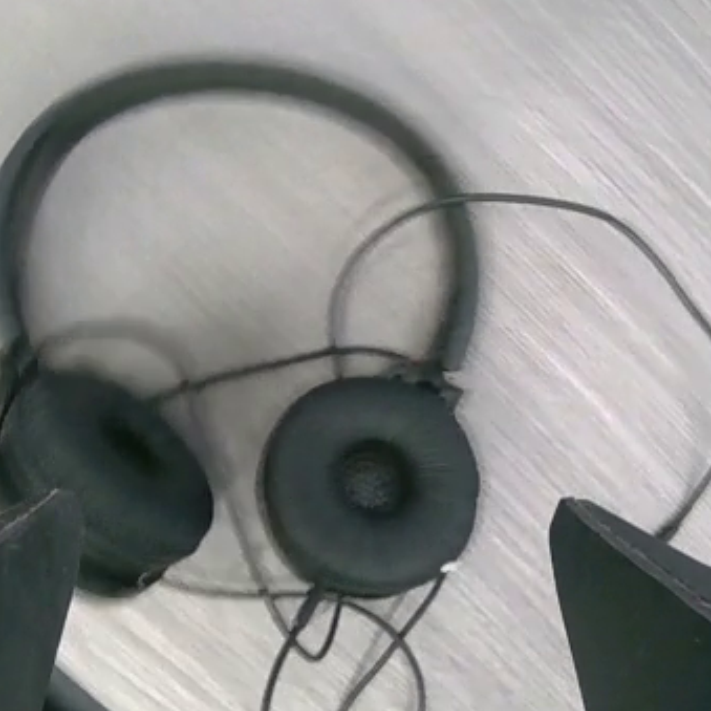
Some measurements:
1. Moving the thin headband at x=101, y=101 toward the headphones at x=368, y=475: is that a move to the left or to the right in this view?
Right
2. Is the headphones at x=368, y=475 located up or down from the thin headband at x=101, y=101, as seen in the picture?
Down
